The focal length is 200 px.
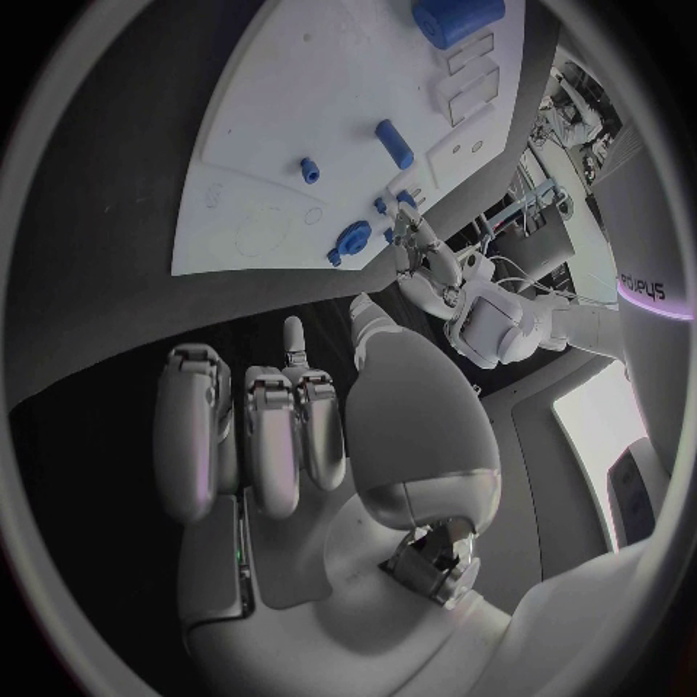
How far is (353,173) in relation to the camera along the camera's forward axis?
168 mm

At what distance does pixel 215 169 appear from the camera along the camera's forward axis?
0.323 feet

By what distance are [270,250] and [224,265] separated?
5.8 centimetres

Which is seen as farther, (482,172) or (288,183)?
(482,172)

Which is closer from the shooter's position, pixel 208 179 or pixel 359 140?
pixel 208 179

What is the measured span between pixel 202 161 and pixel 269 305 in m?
0.28

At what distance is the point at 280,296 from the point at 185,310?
179 millimetres

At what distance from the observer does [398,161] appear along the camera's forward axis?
124 millimetres

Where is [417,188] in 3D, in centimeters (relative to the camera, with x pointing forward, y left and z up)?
(24.4, -11.2, 19.3)

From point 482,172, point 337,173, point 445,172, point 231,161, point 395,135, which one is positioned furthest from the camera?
point 482,172

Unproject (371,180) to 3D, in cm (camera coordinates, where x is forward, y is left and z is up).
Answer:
(19.5, -3.3, 15.7)

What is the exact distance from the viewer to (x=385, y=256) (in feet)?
1.58

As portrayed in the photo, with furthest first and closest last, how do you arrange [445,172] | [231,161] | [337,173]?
[445,172], [337,173], [231,161]

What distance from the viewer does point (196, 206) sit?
11.2cm

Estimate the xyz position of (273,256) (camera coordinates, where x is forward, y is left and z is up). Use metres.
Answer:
(0.233, 0.090, 0.095)

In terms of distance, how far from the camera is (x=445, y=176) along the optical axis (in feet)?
0.80

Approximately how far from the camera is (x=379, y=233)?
337 millimetres

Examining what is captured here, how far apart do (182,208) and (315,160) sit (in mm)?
111

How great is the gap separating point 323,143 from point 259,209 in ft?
0.26

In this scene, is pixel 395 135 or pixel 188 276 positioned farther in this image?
pixel 188 276

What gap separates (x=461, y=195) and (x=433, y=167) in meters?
0.22

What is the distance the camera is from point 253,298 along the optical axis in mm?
299

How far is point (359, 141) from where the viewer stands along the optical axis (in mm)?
131
